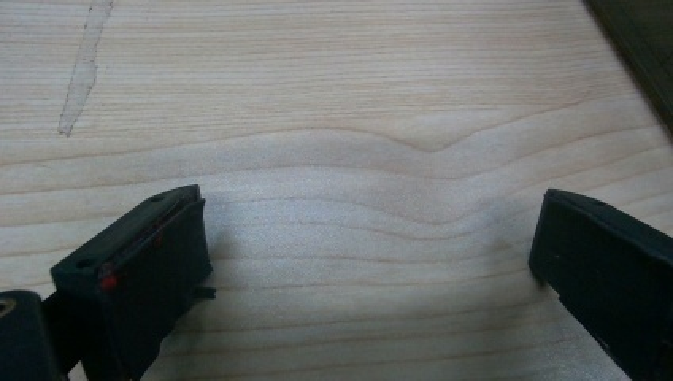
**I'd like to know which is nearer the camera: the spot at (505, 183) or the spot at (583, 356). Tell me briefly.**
The spot at (583, 356), by the look of it.

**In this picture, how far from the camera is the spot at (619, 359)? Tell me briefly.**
Close to 2.6 inches.

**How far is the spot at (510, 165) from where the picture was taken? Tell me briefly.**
Around 4.2 inches.

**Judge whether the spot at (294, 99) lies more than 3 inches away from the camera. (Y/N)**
Y

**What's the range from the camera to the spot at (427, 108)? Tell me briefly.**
Approximately 4.6 inches.

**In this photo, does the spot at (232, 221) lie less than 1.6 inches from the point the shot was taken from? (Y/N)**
N

